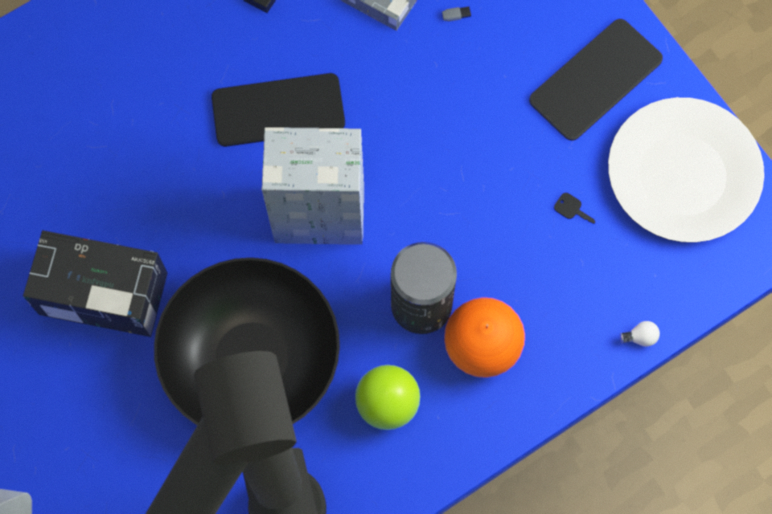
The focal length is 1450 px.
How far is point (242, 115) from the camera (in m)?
1.622
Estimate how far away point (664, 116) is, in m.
1.612
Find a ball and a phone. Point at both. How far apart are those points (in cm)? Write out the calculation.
Ball: pixel (388, 397), depth: about 146.3 cm
Phone: pixel (277, 108), depth: about 162.4 cm
Gap in the image plane: about 33.2 cm
Depth gap = 162.4 - 146.3 = 16.1 cm
Total distance = sqrt(gap in the image plane^2 + depth gap^2) = sqrt(33.2^2 + 16.1^2) = 36.9 cm
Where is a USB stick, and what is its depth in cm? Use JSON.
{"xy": [456, 14], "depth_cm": 165.7}
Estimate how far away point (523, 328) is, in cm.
150.3
